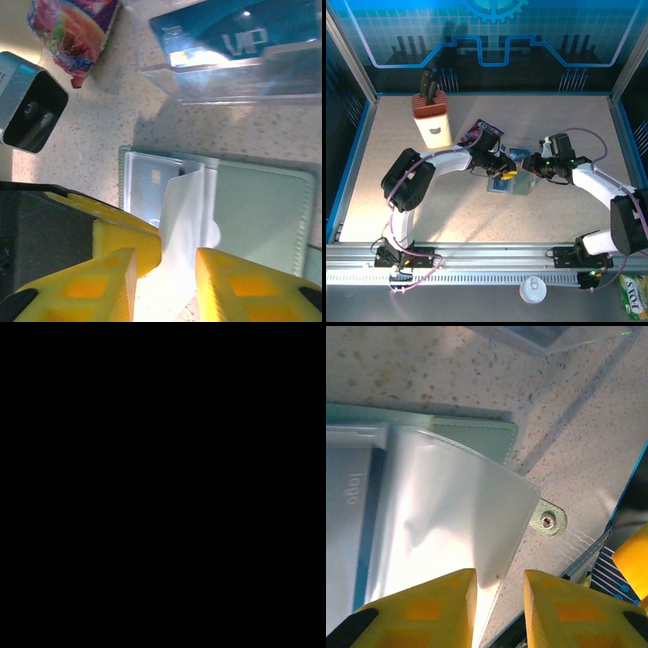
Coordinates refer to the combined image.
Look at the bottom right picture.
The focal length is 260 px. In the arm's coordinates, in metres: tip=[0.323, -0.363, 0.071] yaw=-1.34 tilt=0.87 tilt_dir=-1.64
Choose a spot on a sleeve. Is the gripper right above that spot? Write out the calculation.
Sleeve: at (456, 520)
Going straight down, the gripper lands at: (499, 582)
Gap right in the image ≈ 0.001 m
Gap up in the image ≈ 0.015 m
Image right, in the arm's axes = (cos(yaw), sin(yaw)) = (cos(-1.34), sin(-1.34)) = (0.229, -0.973)
Image up, in the arm's axes = (-sin(yaw), cos(yaw)) = (0.973, 0.229)
Move = gap right · image right + gap up · image up = 0.001 · (0.229, -0.973) + 0.015 · (0.973, 0.229) = (0.015, 0.002) m
New position = tip + move = (0.323, -0.363) + (0.015, 0.002) = (0.338, -0.361) m
Length of the move = √(0.015² + 0.002²) = 0.015 m
Lined up (within 0.02 m)? 0.015 < 0.02, so yes
